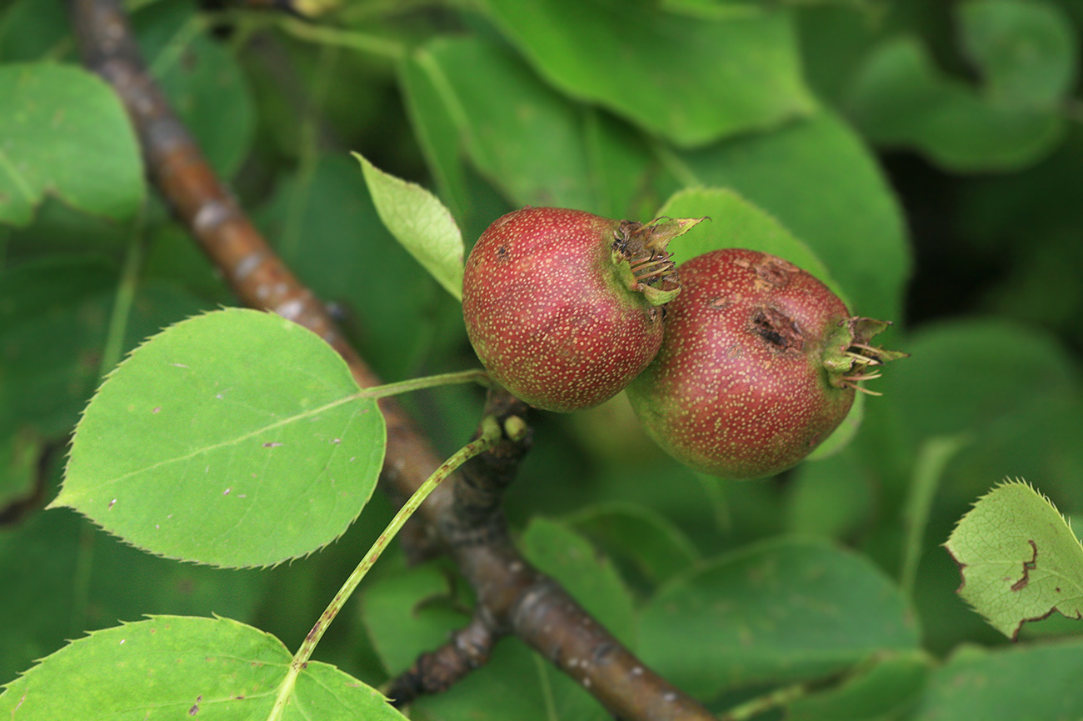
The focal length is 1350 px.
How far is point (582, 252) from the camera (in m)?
0.201
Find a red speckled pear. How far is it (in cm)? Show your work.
Position in the image: (751, 366)
Opposite edges: (665, 448), (830, 292)
Apparent size = √((830 - 665)² + (448 - 292)²) = 227 px
Physical size ≈ 3.5 cm
Depth = focal length × physical size / apparent size = 1350 × 3.5 / 227 = 20.8 cm
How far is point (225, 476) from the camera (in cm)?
21.0
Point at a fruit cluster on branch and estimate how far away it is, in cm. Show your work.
Position in the image: (667, 337)
Opposite edges: (466, 272), (862, 389)
Apparent size = √((862 - 466)² + (389 - 272)²) = 413 px
Physical size ≈ 6.3 cm
Depth = focal length × physical size / apparent size = 1350 × 6.3 / 413 = 20.6 cm
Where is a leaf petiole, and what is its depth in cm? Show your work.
Position in the image: (378, 550)
Opposite edges: (267, 719), (486, 417)
Apparent size = √((486 - 267)² + (719 - 417)²) = 373 px
Physical size ≈ 5.9 cm
Depth = focal length × physical size / apparent size = 1350 × 5.9 / 373 = 21.4 cm
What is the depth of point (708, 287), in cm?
21.3
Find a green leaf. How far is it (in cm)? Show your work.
Position in the image: (227, 443)
Opposite edges: (68, 462), (380, 426)
Apparent size = √((380 - 68)² + (462 - 426)²) = 314 px
Physical size ≈ 4.9 cm
Depth = focal length × physical size / apparent size = 1350 × 4.9 / 314 = 21.1 cm
